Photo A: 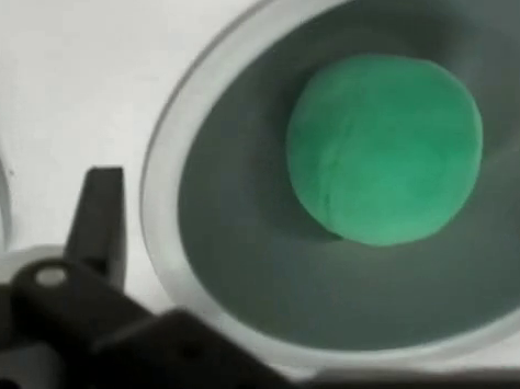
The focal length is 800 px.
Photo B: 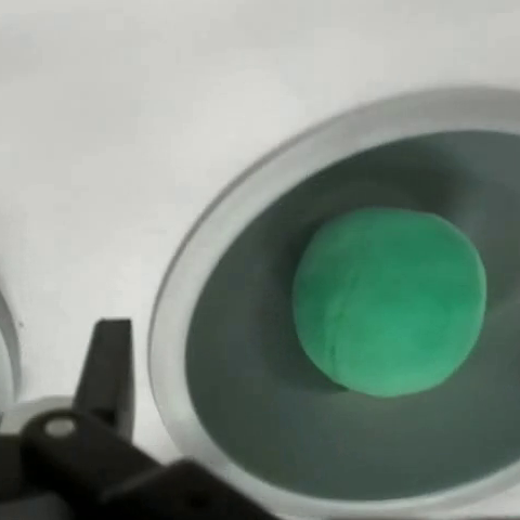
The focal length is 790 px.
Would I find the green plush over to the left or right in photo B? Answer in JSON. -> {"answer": "right"}
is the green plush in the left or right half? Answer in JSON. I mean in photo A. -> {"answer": "right"}
